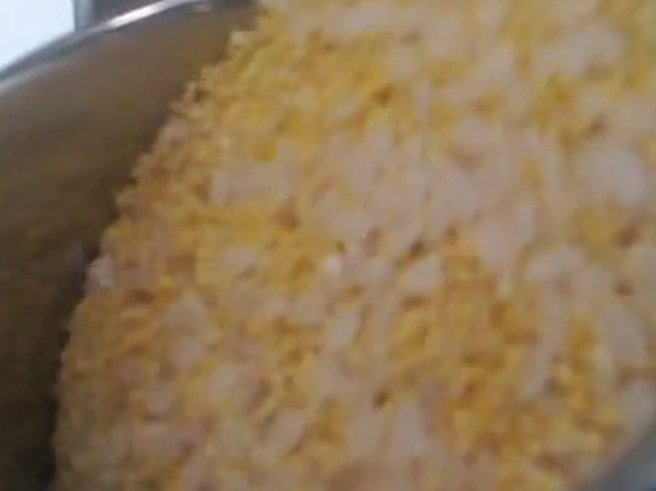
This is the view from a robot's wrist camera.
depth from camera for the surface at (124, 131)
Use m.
Approx. 0.118 metres.

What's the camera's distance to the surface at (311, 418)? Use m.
Approx. 0.090 metres.

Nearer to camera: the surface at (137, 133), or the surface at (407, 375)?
The surface at (407, 375).

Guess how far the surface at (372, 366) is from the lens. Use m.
Approx. 0.089 metres.

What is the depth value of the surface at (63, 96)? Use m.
Approx. 0.112 metres.

